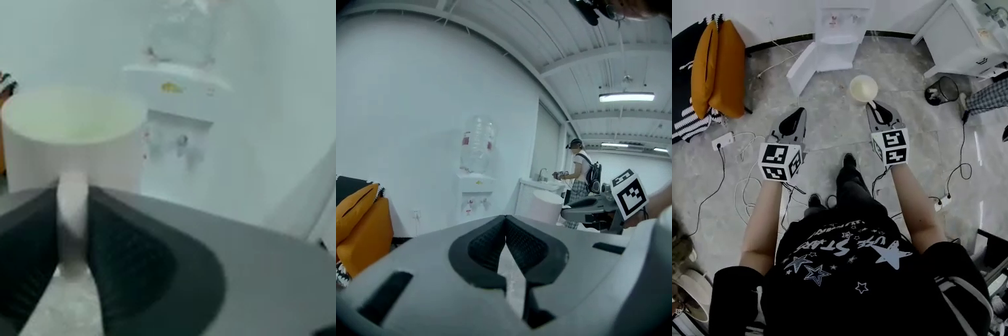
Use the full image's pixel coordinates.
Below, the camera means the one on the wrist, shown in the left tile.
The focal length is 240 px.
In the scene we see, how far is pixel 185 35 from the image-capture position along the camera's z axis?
2.064 ft

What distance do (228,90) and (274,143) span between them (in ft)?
1.814

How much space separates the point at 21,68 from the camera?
0.971 metres

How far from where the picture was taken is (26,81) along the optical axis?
1.004 meters

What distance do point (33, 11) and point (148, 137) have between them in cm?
81.3

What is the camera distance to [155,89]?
2.103ft

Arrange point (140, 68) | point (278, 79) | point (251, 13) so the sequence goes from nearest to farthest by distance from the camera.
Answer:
point (140, 68) → point (251, 13) → point (278, 79)

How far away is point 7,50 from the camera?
3.029 feet

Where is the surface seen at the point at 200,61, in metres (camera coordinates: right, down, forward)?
(0.108, -0.298, 0.699)

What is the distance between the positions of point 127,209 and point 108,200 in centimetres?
1.1

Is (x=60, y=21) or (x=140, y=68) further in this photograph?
(x=60, y=21)

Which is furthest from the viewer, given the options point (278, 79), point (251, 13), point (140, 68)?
point (278, 79)

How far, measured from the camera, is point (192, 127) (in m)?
0.696

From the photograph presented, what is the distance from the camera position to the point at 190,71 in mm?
664

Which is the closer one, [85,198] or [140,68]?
[85,198]

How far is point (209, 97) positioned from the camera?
2.122 ft

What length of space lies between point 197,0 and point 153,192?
0.580m

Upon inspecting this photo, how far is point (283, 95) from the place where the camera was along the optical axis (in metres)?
1.006

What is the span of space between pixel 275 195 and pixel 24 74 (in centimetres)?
132.3

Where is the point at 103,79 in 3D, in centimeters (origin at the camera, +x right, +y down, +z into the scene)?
(-26.4, -37.3, 99.0)

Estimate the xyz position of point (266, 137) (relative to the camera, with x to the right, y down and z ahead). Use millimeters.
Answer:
(413, -108, 1089)

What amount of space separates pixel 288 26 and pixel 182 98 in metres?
0.612
